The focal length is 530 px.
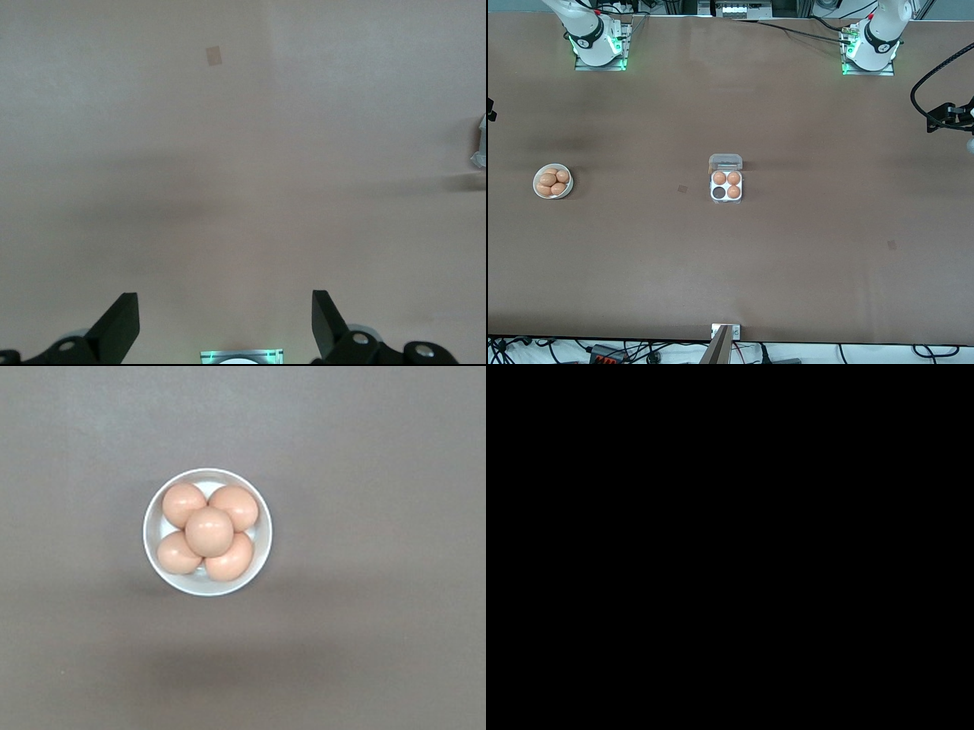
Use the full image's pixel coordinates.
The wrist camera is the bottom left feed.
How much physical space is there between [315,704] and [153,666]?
0.18 metres

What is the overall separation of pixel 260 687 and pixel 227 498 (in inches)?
8.24

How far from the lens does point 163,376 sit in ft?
1.69

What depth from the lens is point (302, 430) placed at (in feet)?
1.75

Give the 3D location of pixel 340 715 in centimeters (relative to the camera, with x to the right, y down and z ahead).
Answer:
(10.5, 18.2, 57.5)

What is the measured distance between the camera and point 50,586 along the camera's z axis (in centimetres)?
53.3

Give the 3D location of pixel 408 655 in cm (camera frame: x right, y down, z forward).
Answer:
(17.6, 11.5, 57.2)

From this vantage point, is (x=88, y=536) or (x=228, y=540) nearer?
(x=228, y=540)

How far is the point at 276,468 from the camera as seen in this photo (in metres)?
0.54

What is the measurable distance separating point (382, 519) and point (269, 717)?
24.1cm

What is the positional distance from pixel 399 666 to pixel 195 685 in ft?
0.72

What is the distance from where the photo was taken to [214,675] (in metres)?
0.56

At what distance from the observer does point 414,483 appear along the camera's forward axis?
1.799 feet

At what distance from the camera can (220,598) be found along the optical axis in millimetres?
548

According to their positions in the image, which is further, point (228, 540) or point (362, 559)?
point (362, 559)

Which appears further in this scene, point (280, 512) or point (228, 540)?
point (280, 512)

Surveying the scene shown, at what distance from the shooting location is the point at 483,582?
22.33 inches
